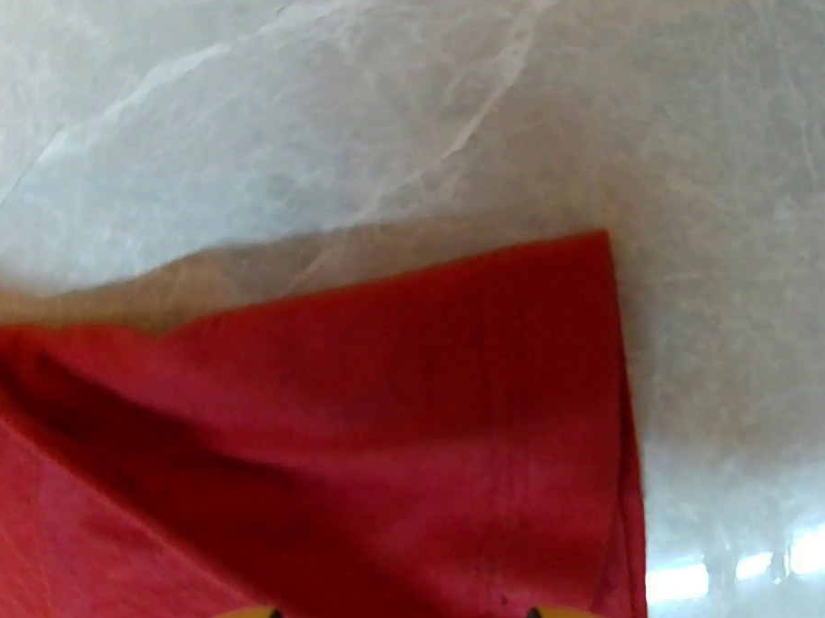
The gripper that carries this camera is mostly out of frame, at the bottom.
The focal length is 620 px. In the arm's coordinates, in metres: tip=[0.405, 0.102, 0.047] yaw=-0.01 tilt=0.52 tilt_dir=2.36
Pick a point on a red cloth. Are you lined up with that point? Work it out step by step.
Red cloth: at (404, 461)
Going straight down, the gripper lands at: (463, 518)
Error right in the picture ≈ -0.013 m
Error up in the picture ≈ 0.013 m
Picture right, in the arm's axes = (cos(yaw), sin(yaw)) = (cos(-0.01), sin(-0.01)) = (1.000, -0.010)
Picture up, in the arm's axes = (-sin(yaw), cos(yaw)) = (0.010, 1.000)
Move = error right × picture right + error up × picture up = -0.013 × (1.000, -0.010) + 0.013 × (0.010, 1.000) = (-0.013, 0.013) m
Goal = tip + move = (0.405, 0.102) + (-0.013, 0.013) = (0.392, 0.115) m
Distance to move = √((-0.013)² + 0.013²) = 0.018 m
Lined up (within 0.02 m)? 0.018 < 0.02, so yes
